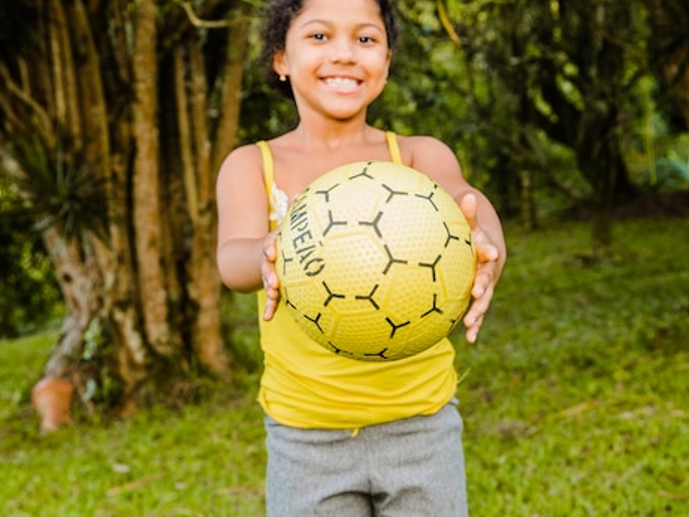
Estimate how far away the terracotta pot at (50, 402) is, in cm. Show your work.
Edge pixels: (51, 377), (51, 432)
Actual span ≈ 31.2 cm
Span in the image = 432 − 377 = 55 px
Focal length ≈ 830 px
Distance from the camera = focal length × actual span / span in the image = 830 × 31.2 / 55 = 470.8 cm
